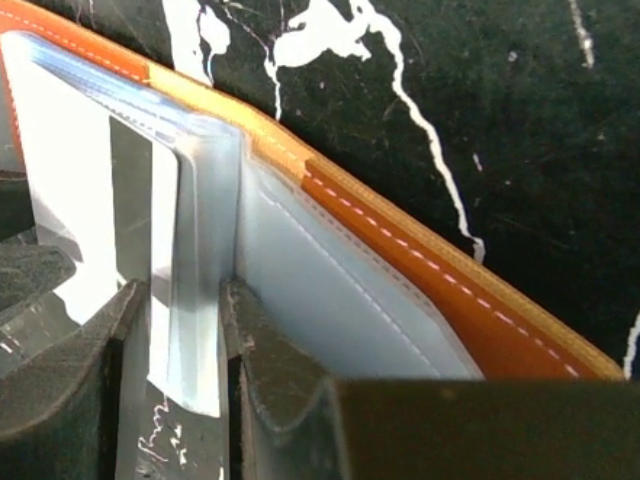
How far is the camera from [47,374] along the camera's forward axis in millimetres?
83

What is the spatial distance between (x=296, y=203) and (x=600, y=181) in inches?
2.03

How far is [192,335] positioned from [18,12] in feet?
0.31

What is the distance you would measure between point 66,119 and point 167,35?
3.6 cm

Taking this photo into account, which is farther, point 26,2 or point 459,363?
point 26,2

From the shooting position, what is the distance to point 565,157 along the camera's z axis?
0.300ft

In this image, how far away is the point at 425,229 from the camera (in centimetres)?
11.0

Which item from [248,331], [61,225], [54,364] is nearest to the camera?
[54,364]

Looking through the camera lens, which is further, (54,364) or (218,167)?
(218,167)

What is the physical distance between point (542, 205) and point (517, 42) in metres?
0.02

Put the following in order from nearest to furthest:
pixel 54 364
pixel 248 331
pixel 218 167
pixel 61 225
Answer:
pixel 54 364
pixel 248 331
pixel 218 167
pixel 61 225

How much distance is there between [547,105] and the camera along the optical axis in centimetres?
8.9

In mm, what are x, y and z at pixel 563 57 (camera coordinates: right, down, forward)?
(30, -23, 85)

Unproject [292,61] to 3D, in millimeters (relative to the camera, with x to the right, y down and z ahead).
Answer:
(-5, -31, 109)

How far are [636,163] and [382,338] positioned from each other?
53mm

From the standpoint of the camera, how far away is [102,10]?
13.2 centimetres

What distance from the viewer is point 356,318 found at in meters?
0.12

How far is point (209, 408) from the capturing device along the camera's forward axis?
181 millimetres

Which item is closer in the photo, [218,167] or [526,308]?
[526,308]

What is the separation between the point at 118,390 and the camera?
10.8 cm

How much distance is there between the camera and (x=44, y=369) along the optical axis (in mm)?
84

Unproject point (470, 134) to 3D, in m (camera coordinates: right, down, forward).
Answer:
(0.022, -0.016, 0.097)
